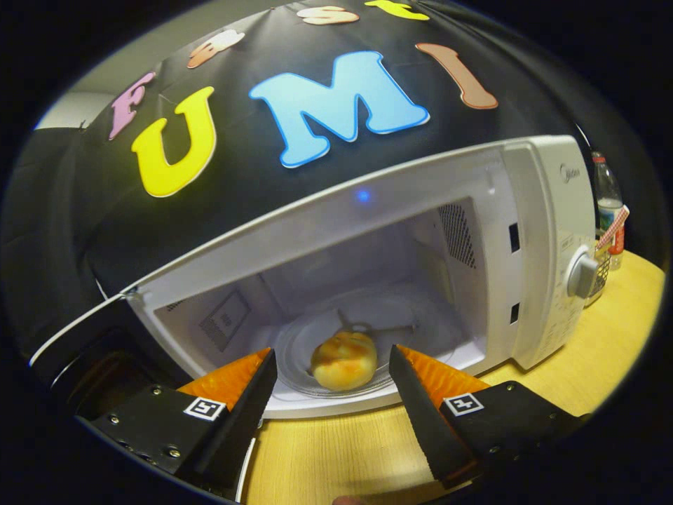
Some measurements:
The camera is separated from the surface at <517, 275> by 5.4 inches.
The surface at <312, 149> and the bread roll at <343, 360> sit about 17.6 inches from each other.
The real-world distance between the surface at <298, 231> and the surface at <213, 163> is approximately 18.6 inches.
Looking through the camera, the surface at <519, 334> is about 5.9 inches away.
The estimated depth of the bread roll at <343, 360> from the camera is 7.3 inches.
